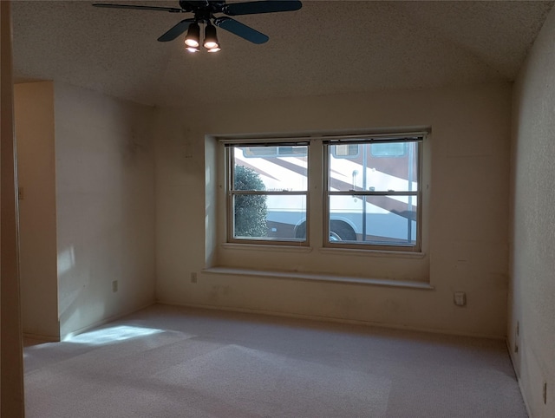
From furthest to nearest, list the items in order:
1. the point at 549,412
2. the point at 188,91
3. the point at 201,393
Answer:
the point at 188,91 → the point at 201,393 → the point at 549,412

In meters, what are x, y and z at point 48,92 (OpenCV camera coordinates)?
(-2.06, -1.05, 3.71)

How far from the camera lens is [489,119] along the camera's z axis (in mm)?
3760

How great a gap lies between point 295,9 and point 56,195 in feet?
8.97

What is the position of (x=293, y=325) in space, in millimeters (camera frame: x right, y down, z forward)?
(163, 1187, 4199)

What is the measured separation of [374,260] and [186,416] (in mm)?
2616

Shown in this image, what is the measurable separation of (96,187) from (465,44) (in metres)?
3.63

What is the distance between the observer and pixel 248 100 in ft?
15.0

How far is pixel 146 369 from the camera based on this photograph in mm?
3137

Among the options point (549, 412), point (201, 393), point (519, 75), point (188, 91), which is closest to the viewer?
point (549, 412)

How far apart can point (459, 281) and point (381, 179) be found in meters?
1.28

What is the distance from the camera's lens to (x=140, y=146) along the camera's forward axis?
4773 millimetres

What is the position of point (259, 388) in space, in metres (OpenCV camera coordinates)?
(-0.12, 1.23, 2.84)

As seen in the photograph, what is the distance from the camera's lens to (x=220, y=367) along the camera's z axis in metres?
3.18

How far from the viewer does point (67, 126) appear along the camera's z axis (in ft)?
12.6

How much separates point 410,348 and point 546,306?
1643 mm

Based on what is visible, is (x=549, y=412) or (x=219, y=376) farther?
(x=219, y=376)

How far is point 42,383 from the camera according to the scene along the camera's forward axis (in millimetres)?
2893

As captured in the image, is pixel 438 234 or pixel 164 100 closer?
pixel 438 234

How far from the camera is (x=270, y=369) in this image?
3.14m

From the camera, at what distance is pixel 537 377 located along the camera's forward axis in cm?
231

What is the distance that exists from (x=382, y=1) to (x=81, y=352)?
372 cm

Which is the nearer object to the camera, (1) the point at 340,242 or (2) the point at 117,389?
(2) the point at 117,389
